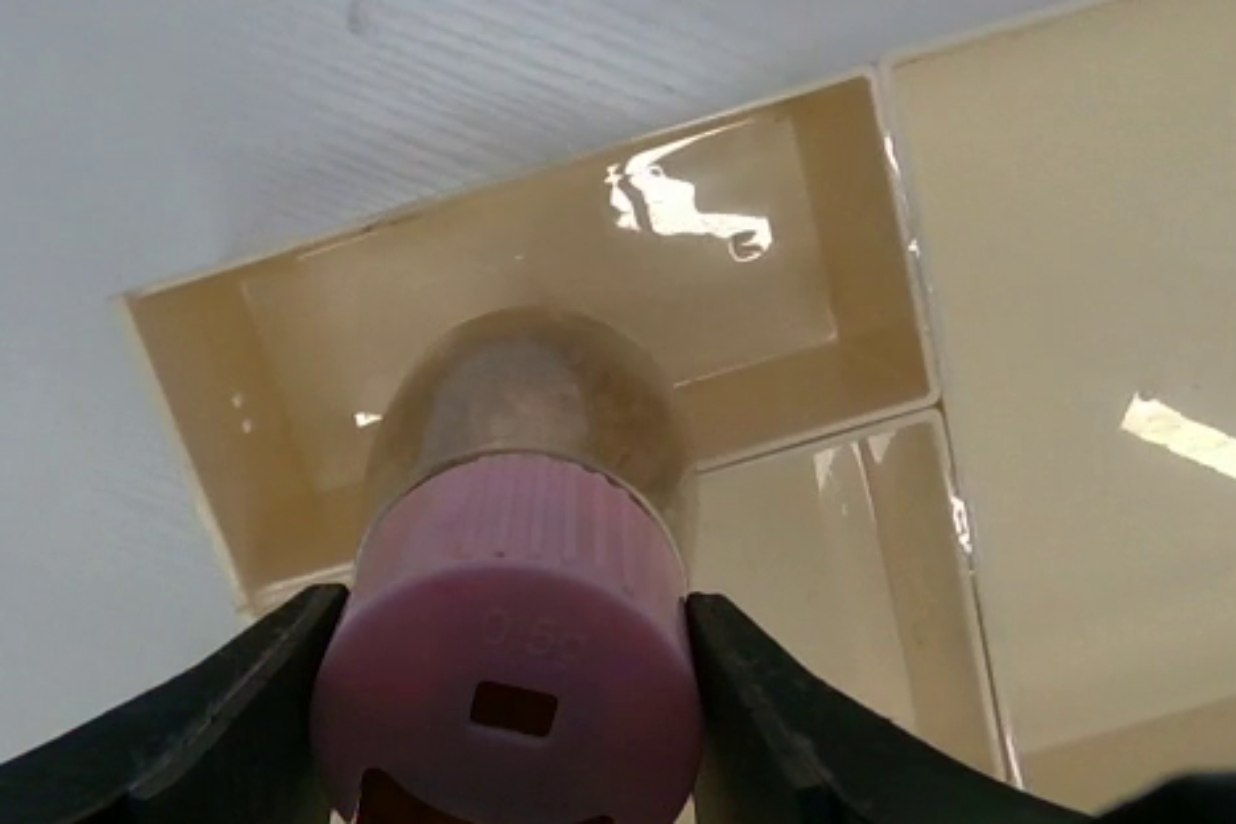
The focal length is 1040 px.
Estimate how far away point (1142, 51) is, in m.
0.27
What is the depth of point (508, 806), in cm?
12.3
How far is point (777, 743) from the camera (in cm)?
8.8
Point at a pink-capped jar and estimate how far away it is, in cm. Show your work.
Position in the image: (505, 719)
Edge pixels: (349, 602), (682, 602)
Size in pixels = 682 - 349 = 333 px
Physical size ≈ 3.9 cm
Distance from the camera = focal length · physical size / size in pixels = 1040 · 3.9 / 333 = 12.2 cm
